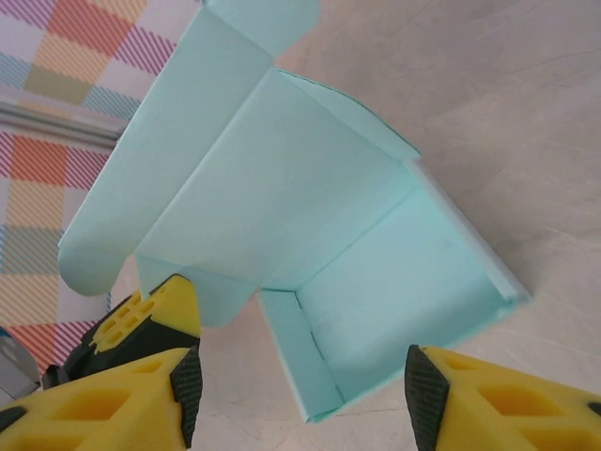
Can you tell me whether the spot at (270, 42) or the spot at (161, 25) is closer to the camera?
the spot at (270, 42)
how far is the spot at (585, 298) from the spot at (298, 380) in real life
18.5 cm
The spot at (213, 266) is how far from the camera?
25.9 cm
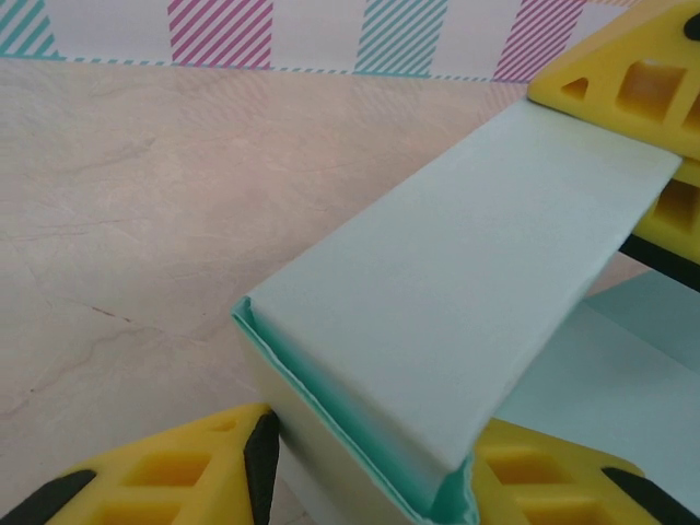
Can you tell me whether the spot at (676, 245) or the spot at (109, 258) is closer to the camera?
the spot at (676, 245)
how far is the spot at (494, 263) from the spot at (614, 92) in real life
5.3 cm
The spot at (646, 420) is how far from the camera?
16.1 cm
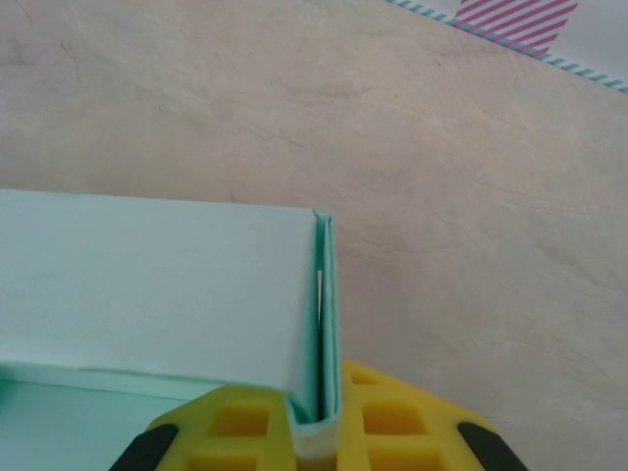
Can you tell me whether the spot at (36, 287) or the spot at (369, 292) is closer to the camera?
the spot at (36, 287)
how far is the spot at (129, 184) from the spot at (402, 367) in real life
18.0 cm
The spot at (402, 367) is how far from the camera?
18.2 cm
